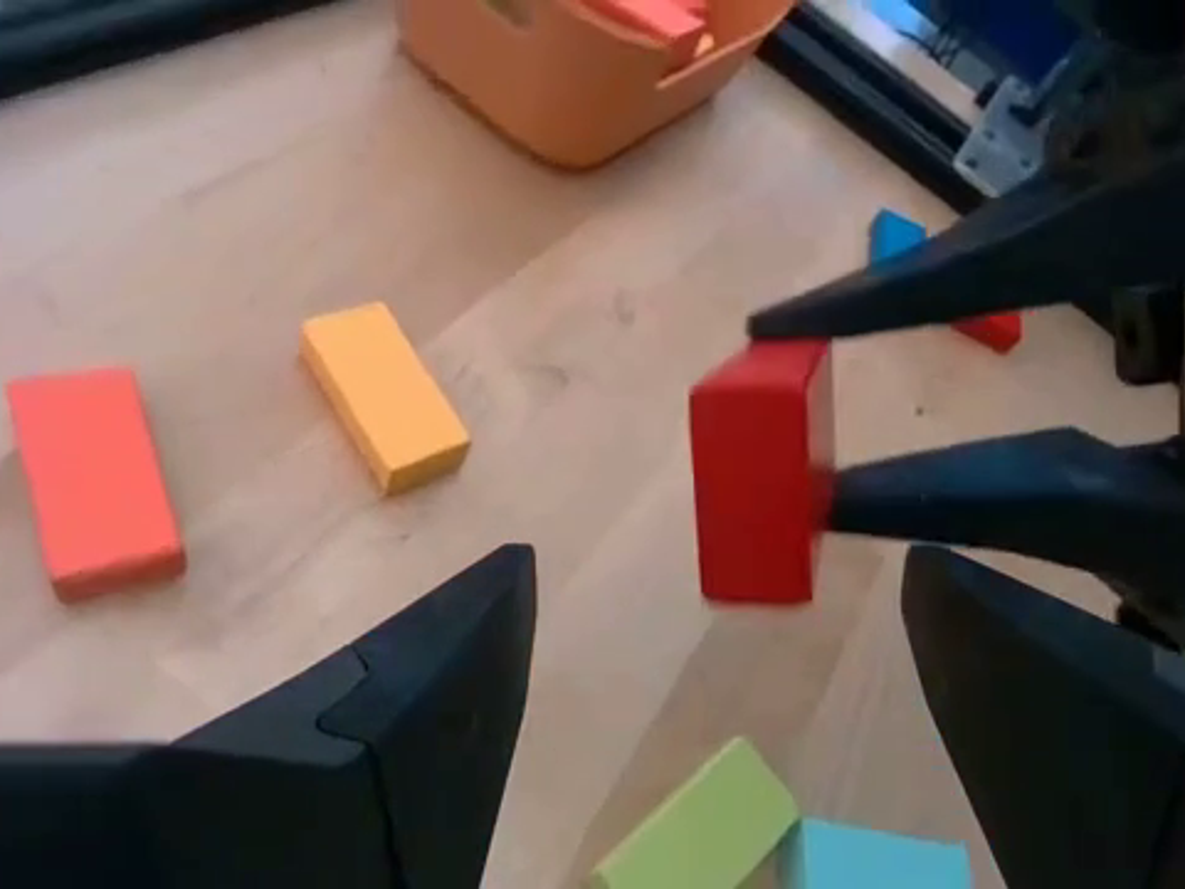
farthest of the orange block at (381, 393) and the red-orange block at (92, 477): The orange block.
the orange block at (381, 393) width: 3 cm.
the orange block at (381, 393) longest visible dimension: 6 cm.
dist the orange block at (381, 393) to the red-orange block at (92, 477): 8 cm.
